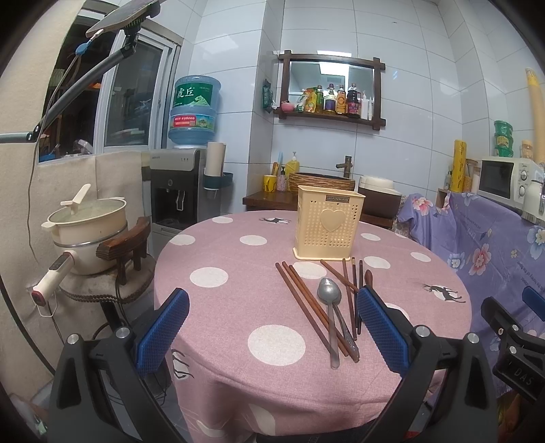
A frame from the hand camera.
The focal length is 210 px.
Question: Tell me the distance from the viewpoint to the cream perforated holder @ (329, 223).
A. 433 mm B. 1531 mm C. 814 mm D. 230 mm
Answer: A

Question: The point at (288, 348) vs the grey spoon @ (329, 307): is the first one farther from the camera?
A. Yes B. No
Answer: B

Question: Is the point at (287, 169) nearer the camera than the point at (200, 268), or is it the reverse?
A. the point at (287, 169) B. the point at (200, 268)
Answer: B

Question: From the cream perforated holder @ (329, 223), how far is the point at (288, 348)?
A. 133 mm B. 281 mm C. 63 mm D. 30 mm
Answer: B

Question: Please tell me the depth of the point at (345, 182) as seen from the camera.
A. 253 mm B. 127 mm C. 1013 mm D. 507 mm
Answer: C

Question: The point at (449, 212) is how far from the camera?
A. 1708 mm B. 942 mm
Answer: B

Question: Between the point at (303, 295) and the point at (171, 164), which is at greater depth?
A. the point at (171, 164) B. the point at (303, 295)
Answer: A

